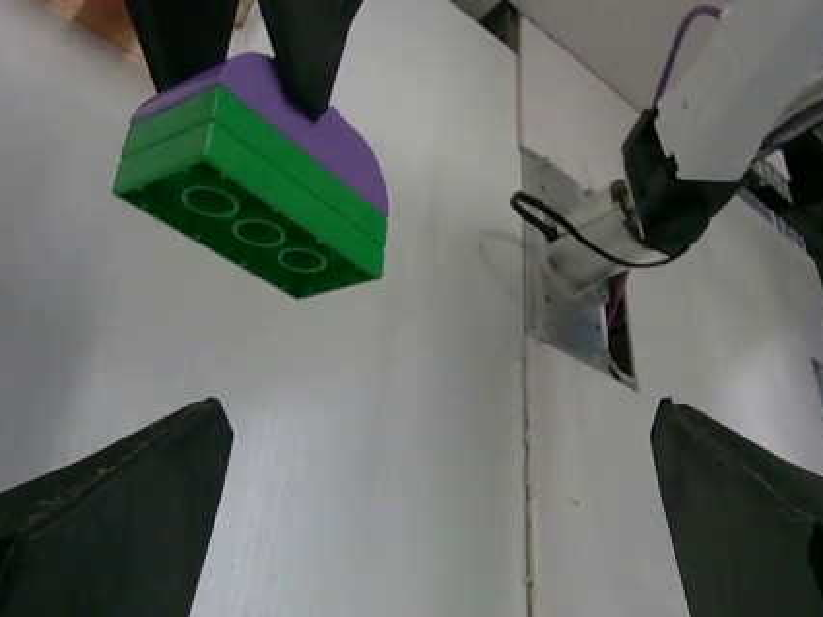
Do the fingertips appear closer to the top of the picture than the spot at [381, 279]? No.
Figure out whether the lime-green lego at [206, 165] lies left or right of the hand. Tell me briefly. Horizontally, the lime-green lego at [206, 165] is offset from the gripper to the left.
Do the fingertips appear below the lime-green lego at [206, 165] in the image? Yes.
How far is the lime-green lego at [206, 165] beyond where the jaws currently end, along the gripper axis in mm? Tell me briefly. The approach depth from the fingertips to the lime-green lego at [206, 165] is about 52mm.
